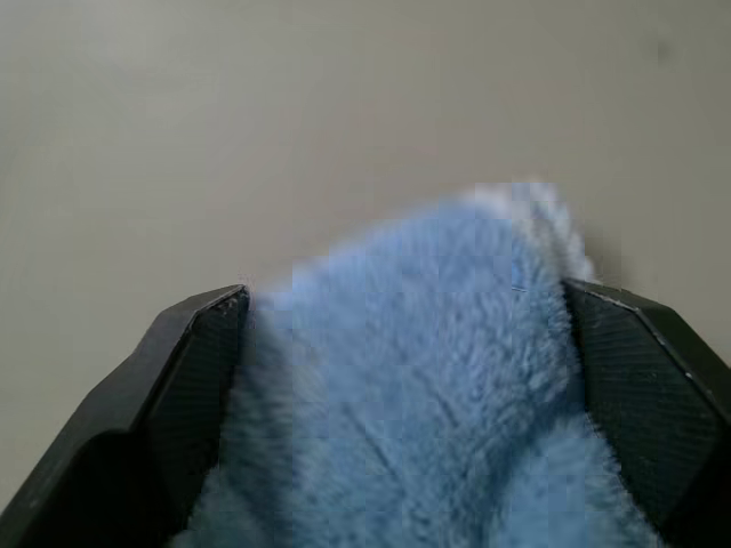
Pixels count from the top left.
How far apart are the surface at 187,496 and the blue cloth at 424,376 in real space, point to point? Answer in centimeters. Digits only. 4.2
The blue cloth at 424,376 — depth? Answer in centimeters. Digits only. 8.0
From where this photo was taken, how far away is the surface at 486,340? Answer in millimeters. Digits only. 82
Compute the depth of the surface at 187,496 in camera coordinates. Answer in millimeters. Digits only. 67
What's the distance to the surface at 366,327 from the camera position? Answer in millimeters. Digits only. 86
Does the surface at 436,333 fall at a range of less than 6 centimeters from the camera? No
